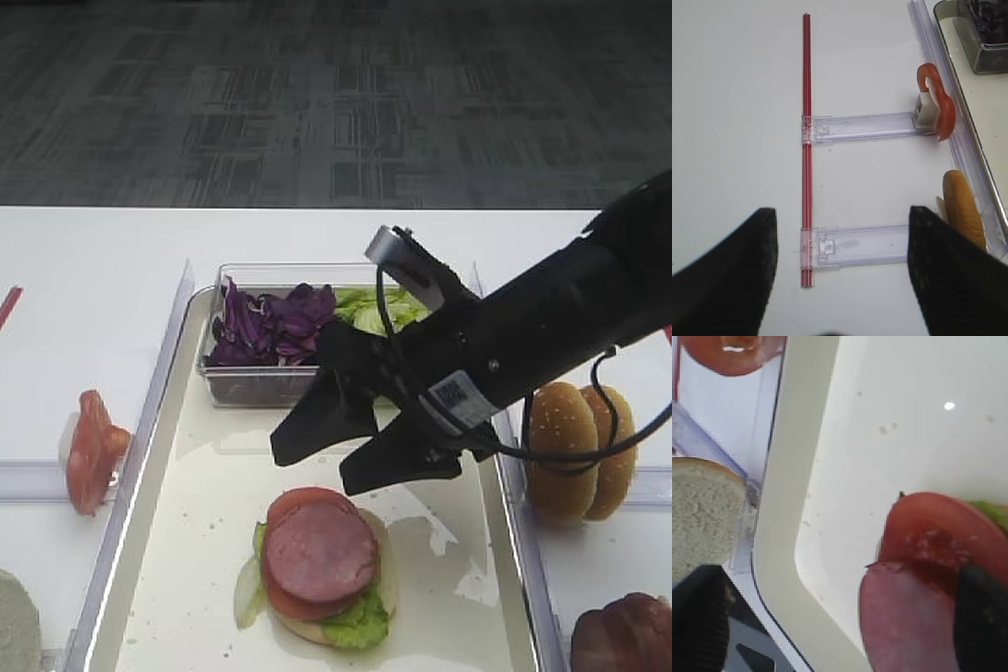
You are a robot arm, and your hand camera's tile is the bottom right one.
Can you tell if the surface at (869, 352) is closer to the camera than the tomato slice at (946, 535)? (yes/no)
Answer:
No
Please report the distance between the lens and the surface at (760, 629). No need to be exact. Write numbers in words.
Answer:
Forty-five centimetres
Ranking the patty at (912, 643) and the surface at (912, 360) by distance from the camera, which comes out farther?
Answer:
The surface at (912, 360)
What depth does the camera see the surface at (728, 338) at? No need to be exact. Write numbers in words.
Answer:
Twenty-three centimetres
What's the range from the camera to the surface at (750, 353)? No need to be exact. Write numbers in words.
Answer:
Twenty-four centimetres
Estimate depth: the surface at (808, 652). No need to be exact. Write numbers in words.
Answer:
Twenty-six centimetres
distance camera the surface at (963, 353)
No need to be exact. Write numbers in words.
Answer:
Seventeen centimetres
